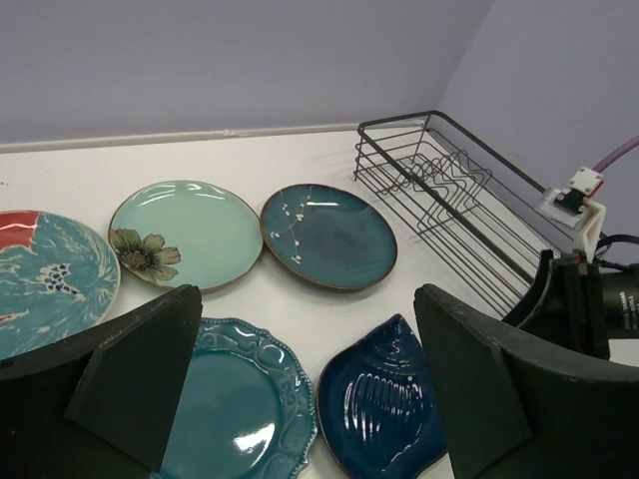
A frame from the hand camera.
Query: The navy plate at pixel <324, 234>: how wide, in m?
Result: approx. 0.210m
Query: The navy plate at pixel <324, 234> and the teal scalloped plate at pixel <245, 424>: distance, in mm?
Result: approx. 301mm
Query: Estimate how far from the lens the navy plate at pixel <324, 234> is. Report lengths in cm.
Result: approx. 60.3cm
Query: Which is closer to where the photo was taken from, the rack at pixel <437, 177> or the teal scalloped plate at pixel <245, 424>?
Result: the teal scalloped plate
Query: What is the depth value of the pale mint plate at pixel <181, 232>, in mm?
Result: approx. 528mm
